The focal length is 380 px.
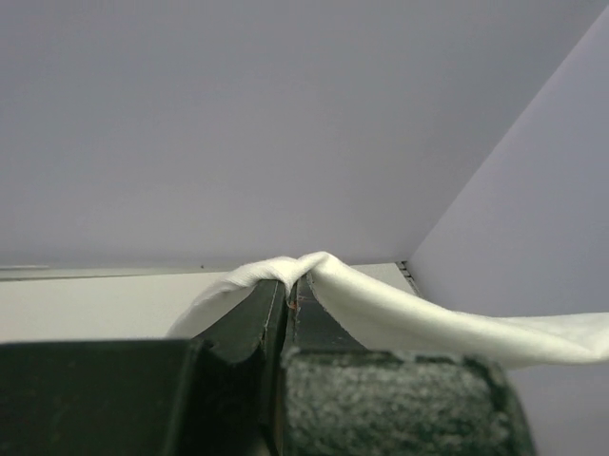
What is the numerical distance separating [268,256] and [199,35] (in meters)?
0.56

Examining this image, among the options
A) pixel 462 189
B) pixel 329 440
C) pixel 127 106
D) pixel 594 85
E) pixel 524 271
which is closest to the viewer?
pixel 329 440

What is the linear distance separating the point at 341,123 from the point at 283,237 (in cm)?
32.0

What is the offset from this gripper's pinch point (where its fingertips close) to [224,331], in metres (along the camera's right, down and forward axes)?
(-0.012, 0.005, -0.067)

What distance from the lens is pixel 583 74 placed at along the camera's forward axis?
2.475 ft

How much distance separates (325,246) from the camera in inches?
39.48

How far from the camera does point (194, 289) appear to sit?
32.87 inches

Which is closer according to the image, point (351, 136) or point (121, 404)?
point (121, 404)

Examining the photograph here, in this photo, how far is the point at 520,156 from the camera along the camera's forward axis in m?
0.88

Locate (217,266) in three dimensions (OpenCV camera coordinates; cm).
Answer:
(-20.9, 8.4, 91.8)

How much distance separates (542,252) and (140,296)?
35.06 inches

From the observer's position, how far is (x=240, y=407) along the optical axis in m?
0.06

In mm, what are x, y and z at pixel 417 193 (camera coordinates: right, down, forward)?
(294, -100, 959)

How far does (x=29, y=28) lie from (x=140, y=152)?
0.22m

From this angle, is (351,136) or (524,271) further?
(524,271)

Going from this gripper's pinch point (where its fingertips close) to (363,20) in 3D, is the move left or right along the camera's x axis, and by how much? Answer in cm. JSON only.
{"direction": "right", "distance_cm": 10.0}

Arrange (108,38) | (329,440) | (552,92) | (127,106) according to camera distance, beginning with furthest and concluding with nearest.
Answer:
1. (552,92)
2. (127,106)
3. (108,38)
4. (329,440)

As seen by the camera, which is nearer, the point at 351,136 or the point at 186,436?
the point at 186,436

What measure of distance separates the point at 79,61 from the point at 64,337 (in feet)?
1.53

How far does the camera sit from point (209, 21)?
0.52 metres

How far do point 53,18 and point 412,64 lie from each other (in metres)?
0.55

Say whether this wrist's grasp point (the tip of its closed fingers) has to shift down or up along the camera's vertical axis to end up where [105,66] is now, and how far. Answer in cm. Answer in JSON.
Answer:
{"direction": "up", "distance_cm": 24.9}

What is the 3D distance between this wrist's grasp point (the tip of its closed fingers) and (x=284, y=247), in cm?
80.0

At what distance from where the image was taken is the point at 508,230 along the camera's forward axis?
0.91 metres

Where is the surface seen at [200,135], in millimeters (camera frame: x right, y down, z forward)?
(-176, -167, 643)

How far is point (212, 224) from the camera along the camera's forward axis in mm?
810

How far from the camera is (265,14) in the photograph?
1.744 feet
